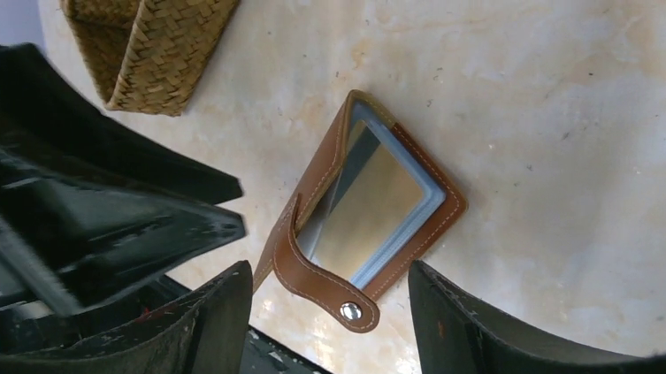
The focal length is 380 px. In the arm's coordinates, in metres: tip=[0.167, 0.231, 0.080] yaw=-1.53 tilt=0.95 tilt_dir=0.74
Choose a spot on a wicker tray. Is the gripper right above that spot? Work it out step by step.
Wicker tray: at (146, 39)
Spot straight below the gripper: (414, 237)
Offset right in the image ≈ -0.166 m
Offset up in the image ≈ 0.110 m
Image right, in the arm's axes = (cos(yaw), sin(yaw)) = (cos(-1.53), sin(-1.53)) = (0.041, -0.999)
Image up, in the arm's axes = (-sin(yaw), cos(yaw)) = (0.999, 0.041)
Move = offset right × image right + offset up × image up = -0.166 × (0.041, -0.999) + 0.110 × (0.999, 0.041) = (0.103, 0.170) m
New position = tip + move = (0.167, 0.231) + (0.103, 0.170) = (0.270, 0.401) m
Distance to move = √(0.103² + 0.170²) = 0.199 m
Lined up (within 0.02 m)? 0.199 ≥ 0.02, so no
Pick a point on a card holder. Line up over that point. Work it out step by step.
Card holder: at (375, 203)
Spot straight below the gripper: (414, 237)
Offset right in the image ≈ -0.023 m
Offset up in the image ≈ 0.014 m
Image right, in the arm's axes = (cos(yaw), sin(yaw)) = (cos(-1.53), sin(-1.53)) = (0.041, -0.999)
Image up, in the arm's axes = (-sin(yaw), cos(yaw)) = (0.999, 0.041)
Move = offset right × image right + offset up × image up = -0.023 × (0.041, -0.999) + 0.014 × (0.999, 0.041) = (0.013, 0.024) m
New position = tip + move = (0.167, 0.231) + (0.013, 0.024) = (0.180, 0.255) m
Distance to move = √(0.013² + 0.024²) = 0.027 m
Lined up before the move (within 0.02 m)? 0.027 ≥ 0.02, so no
